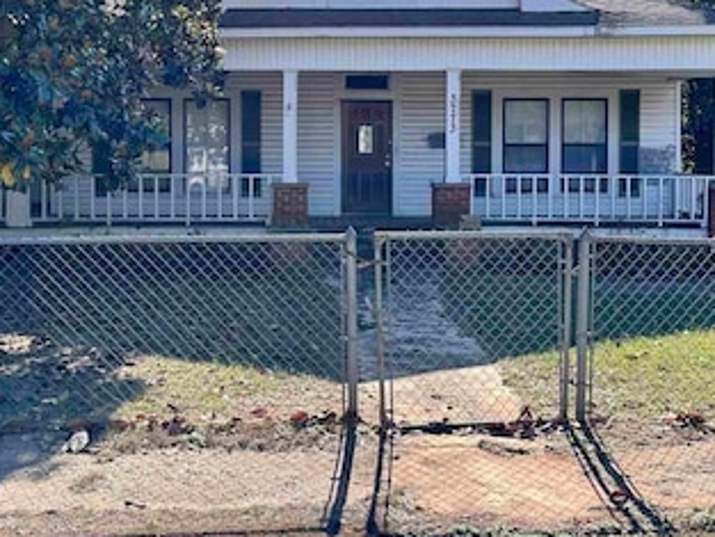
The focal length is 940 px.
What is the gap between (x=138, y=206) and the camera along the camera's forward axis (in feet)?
49.0

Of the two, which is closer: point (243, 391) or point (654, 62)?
point (243, 391)

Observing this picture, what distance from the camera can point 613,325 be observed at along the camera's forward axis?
31.5 ft

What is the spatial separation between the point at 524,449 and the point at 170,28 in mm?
7344

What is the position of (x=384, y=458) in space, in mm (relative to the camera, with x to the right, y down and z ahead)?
(152, 1069, 5523)

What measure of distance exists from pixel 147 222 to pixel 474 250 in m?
5.10

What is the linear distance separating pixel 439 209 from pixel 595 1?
17.7 feet

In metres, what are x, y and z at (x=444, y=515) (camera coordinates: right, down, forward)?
(0.41, 1.17, 4.68)

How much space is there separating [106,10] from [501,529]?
6588 millimetres

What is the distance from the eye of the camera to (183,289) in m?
11.5

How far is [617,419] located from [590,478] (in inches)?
45.7

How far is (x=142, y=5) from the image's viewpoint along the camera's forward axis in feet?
33.2

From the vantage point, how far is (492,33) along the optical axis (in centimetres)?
1381

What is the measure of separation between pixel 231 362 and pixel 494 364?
2.19 metres

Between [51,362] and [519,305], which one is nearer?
[51,362]

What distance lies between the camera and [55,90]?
278 inches

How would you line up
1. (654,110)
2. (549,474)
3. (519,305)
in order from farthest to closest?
1. (654,110)
2. (519,305)
3. (549,474)

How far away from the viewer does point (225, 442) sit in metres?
5.80

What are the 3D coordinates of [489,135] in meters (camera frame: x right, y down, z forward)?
(2.36, -2.38, 16.66)

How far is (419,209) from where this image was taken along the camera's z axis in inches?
657

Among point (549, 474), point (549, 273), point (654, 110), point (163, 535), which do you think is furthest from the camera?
point (654, 110)

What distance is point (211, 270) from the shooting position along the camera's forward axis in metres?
12.9

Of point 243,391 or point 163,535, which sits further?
point 243,391
